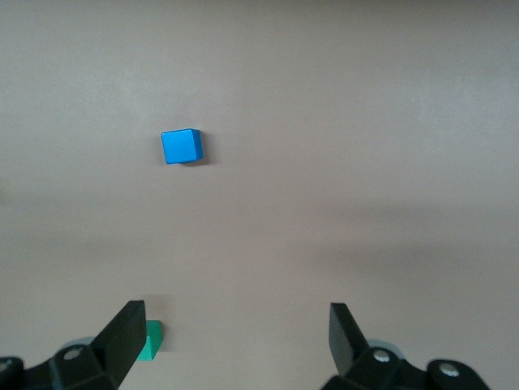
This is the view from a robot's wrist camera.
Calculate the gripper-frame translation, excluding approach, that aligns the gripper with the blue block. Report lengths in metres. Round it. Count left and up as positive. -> [0.11, 0.10]
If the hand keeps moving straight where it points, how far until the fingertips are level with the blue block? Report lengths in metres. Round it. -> 0.34
